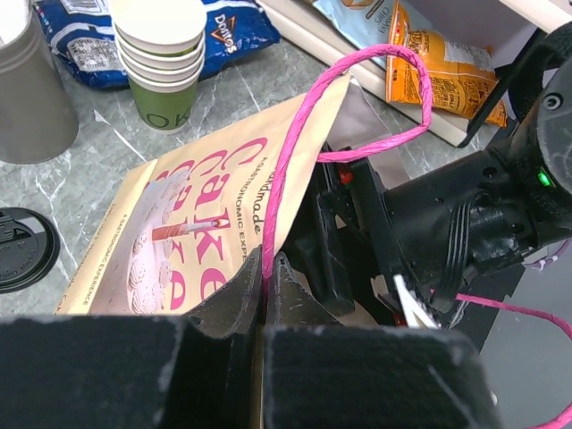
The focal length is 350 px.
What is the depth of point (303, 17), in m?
0.58
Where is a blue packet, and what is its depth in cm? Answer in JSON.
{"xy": [76, 26], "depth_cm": 42.2}
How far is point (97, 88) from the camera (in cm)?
45.8
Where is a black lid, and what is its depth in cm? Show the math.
Pixel: (29, 237)
Opposite edges: (29, 210), (29, 285)
Size in pixels = 285 - 210 = 75 px
Real size ≈ 7.8 cm
Depth = focal length · real size / size in pixels = 350 · 7.8 / 75 = 36.4 cm
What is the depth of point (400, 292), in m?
0.15
